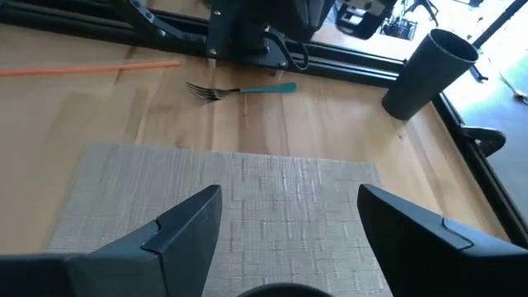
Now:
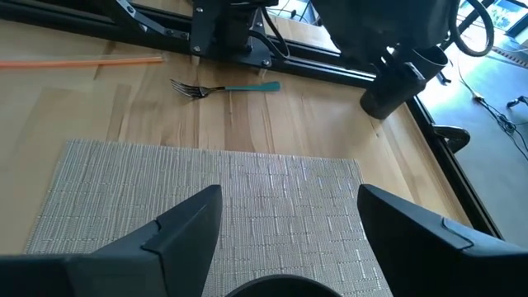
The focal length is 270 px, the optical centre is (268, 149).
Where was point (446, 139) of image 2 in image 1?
[478, 142]
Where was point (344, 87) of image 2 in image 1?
[365, 86]
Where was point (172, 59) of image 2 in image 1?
[188, 63]
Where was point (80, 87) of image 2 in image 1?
[101, 92]
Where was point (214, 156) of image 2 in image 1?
[226, 158]
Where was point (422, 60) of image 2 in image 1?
[449, 57]
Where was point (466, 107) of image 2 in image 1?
[506, 106]
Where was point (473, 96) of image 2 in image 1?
[515, 94]
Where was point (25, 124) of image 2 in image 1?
[51, 128]
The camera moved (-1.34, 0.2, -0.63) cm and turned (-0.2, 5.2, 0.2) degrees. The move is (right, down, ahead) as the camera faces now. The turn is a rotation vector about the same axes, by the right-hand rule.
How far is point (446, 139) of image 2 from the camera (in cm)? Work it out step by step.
Same point in image 1: (478, 142)
Lens distortion: small
With the camera's turn undone = (478, 142) rotated by (0.2, -5.2, -0.2) degrees = (441, 141)
Parallax in x = 441 - 446 = -5 px, too small to triangulate
Estimated depth ≈ 48.3 cm
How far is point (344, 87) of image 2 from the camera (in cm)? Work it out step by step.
Same point in image 1: (365, 86)
Lens distortion: small
With the camera's turn undone = (365, 86) rotated by (0.2, -5.2, -0.2) degrees = (338, 86)
Parallax in x = 338 - 344 = -6 px, too small to triangulate
Estimated depth ≈ 50.2 cm
